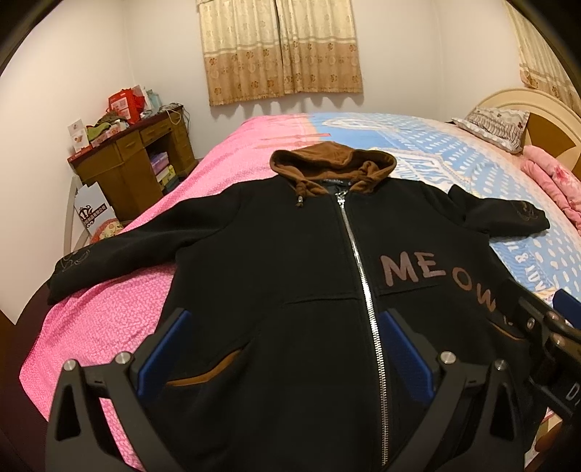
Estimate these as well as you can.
camera to the cluttered wooden desk at (x=134, y=160) distance pls
1.198m
Report the depth value at the brown hood at (x=326, y=156).
0.478m
i need the depth for the black zip hoodie at (x=291, y=261)
0.262m
